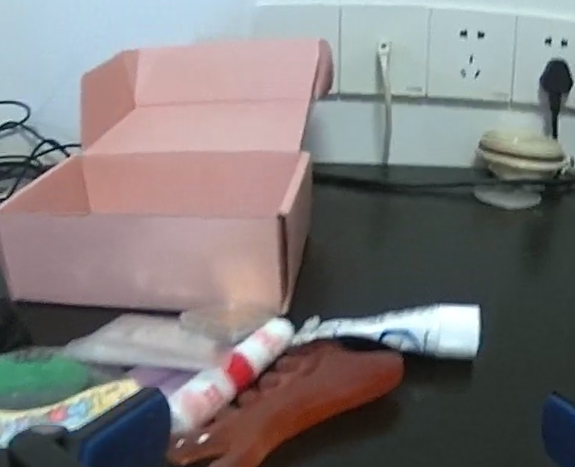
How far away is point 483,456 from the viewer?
19.9cm

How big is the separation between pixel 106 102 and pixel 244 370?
28.9 cm

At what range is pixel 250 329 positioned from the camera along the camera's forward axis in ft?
0.868

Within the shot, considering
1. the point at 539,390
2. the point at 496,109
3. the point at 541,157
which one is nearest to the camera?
the point at 539,390

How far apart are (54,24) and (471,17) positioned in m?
0.448

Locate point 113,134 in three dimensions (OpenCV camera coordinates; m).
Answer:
(-0.138, -0.078, 0.433)

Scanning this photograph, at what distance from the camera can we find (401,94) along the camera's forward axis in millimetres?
544

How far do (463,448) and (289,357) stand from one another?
0.288 ft

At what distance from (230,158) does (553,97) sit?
0.331m

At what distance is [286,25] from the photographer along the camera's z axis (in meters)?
0.539

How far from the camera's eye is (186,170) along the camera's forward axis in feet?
1.311

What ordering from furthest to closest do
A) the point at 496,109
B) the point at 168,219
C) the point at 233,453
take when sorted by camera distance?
1. the point at 496,109
2. the point at 168,219
3. the point at 233,453

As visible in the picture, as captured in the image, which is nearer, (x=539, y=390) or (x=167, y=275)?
(x=539, y=390)

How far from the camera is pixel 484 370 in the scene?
0.249 m

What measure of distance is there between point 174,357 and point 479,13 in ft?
1.454

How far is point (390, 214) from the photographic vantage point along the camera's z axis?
17.21 inches

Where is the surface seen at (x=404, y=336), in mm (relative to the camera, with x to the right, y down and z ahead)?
(53, 47, 251)

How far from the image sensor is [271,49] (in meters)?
0.481

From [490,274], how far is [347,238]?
0.344ft

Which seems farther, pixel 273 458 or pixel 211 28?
pixel 211 28

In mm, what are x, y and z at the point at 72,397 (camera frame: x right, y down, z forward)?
(-84, 61, 203)

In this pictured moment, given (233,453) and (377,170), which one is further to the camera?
(377,170)

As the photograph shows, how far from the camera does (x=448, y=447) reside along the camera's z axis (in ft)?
0.674
